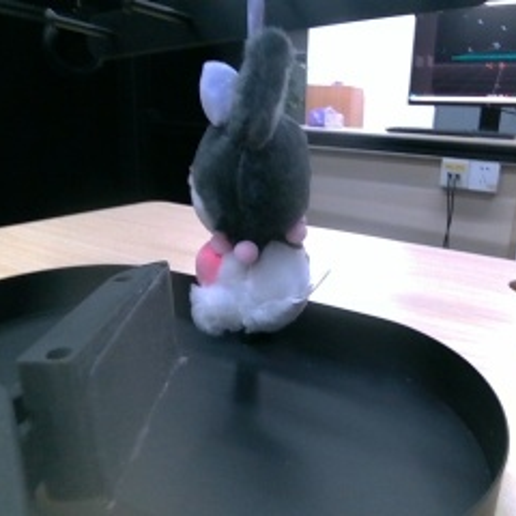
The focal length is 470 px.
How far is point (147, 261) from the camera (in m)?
0.43
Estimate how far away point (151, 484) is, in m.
0.17
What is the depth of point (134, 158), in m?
1.31
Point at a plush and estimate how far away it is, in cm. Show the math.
Pixel: (248, 179)
Endpoints: (190, 182), (308, 180)
Span in the image = √((308 - 190)² + (182 - 180)²) = 118 px
Actual span ≈ 5.1 cm
Distance from the camera = focal length · actual span / span in the image = 470 · 5.1 / 118 = 20.3 cm
